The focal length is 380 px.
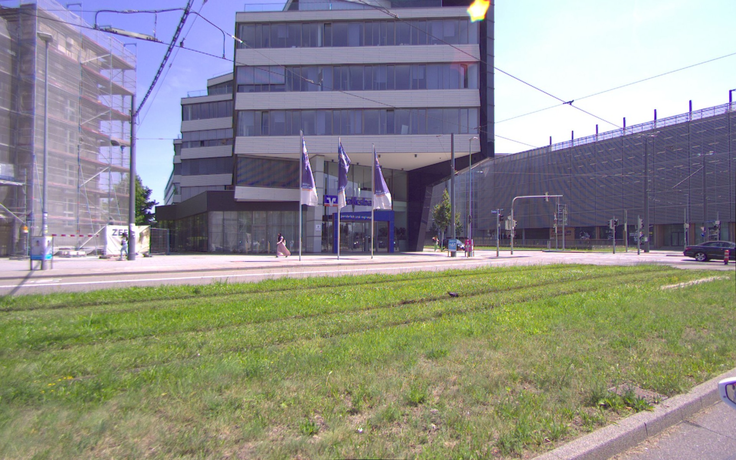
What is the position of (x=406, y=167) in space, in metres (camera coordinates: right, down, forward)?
(3.68, -6.58, 39.44)

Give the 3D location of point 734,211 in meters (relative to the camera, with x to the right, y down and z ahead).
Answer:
(58.99, -3.27, 61.23)

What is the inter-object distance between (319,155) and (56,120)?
17.9 m

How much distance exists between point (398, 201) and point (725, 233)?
60.4 m

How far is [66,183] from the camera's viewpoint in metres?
24.5

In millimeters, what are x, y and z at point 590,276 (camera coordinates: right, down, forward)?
(7614, 1460, 13077)

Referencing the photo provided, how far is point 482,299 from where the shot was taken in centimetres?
835

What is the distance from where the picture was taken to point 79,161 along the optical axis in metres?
27.2

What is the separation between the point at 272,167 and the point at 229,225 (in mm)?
6902

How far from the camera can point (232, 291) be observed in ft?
32.1

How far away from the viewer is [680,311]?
7072 mm

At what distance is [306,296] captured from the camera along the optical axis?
8.30 m

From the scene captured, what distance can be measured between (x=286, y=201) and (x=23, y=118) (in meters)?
18.4

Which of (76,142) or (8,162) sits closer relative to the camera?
(8,162)

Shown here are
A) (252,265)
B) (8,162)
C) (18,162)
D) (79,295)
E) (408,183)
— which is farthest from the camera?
(408,183)

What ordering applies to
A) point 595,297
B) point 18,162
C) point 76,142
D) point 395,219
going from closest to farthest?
1. point 595,297
2. point 18,162
3. point 76,142
4. point 395,219

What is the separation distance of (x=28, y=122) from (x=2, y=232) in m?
6.84

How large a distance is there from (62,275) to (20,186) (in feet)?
38.2

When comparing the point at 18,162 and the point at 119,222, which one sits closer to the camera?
the point at 18,162

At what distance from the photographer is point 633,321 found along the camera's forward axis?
609 cm

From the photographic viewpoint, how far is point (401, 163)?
3745 cm

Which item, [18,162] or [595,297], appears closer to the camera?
[595,297]

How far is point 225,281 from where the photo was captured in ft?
34.7
